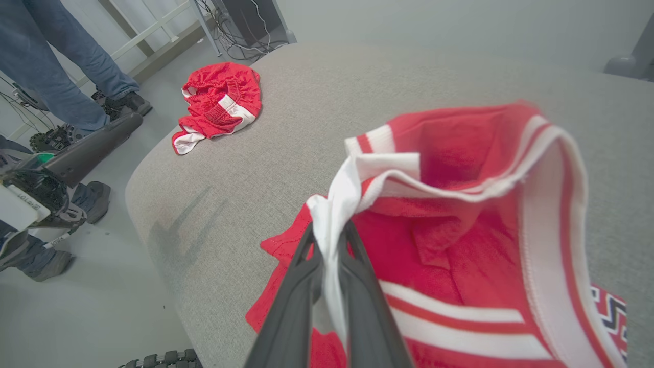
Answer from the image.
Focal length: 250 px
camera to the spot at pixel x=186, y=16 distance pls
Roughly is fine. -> around 71 in
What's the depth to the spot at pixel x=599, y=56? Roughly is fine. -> around 17 in
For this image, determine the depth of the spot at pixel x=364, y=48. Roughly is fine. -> around 18 in
